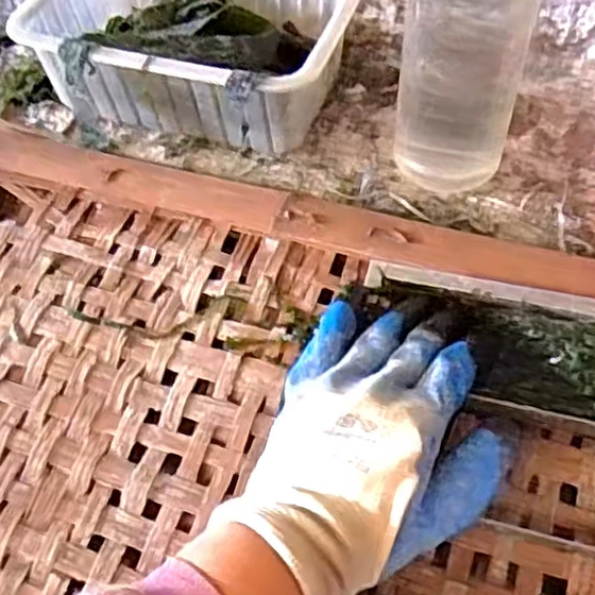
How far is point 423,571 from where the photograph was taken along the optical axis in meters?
0.372

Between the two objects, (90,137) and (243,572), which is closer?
(243,572)

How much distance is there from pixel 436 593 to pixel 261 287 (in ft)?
0.695

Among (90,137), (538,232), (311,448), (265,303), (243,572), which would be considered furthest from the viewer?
(90,137)

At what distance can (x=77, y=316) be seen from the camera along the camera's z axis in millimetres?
477

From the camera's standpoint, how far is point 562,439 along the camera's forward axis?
1.283 ft

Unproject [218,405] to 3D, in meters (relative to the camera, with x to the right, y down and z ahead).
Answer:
(-0.048, 0.066, 0.431)

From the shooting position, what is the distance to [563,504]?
374mm

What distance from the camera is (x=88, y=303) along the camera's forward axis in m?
0.480

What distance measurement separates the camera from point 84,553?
1.347 ft

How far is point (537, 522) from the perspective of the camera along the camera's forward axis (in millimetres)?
372

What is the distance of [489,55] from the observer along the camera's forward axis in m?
0.465

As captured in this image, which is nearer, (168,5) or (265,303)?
(265,303)

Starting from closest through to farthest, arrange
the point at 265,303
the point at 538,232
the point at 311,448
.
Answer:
the point at 311,448, the point at 265,303, the point at 538,232

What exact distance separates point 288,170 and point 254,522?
13.10 inches

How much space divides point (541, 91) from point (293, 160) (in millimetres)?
235

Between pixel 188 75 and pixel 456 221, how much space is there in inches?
9.09

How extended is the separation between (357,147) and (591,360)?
29.6 centimetres

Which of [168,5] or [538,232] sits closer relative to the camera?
[538,232]

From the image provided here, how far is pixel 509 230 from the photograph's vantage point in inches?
21.00

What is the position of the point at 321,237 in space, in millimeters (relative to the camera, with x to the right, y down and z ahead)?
(16, -40, 469)

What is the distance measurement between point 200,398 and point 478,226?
24.8 cm

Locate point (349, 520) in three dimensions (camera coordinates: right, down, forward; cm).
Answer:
(2.3, 10.1, 32.0)
